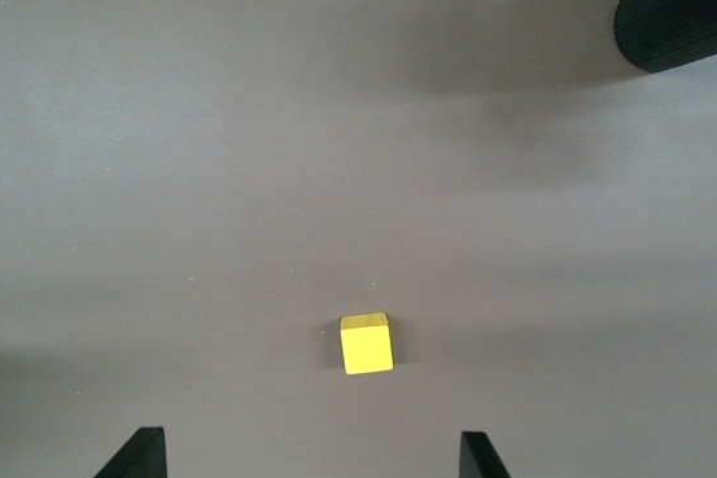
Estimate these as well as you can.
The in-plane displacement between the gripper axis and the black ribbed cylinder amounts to 278 mm right and 229 mm up.
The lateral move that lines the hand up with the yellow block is 30 mm right.
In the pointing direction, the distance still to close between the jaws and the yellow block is 344 mm.
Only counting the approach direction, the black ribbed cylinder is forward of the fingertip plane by 245 mm.
